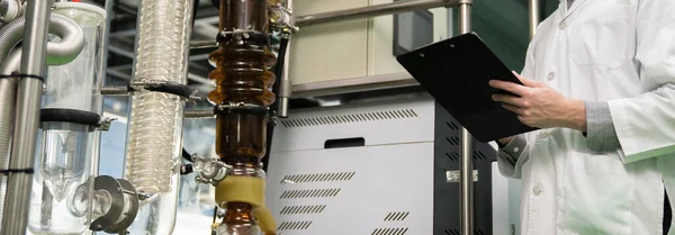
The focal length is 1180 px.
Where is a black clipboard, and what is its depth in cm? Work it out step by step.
Location: (466, 84)
Opposite edges: (424, 46), (516, 134)
Size in the image = √((516 - 424)² + (134 - 46)²) = 127 px
Real size ≈ 27.5 cm
Distance = focal length · real size / size in the image = 1180 · 27.5 / 127 = 255.5 cm
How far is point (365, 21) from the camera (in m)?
3.327
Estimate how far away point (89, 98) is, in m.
2.324
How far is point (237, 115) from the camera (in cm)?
279.5
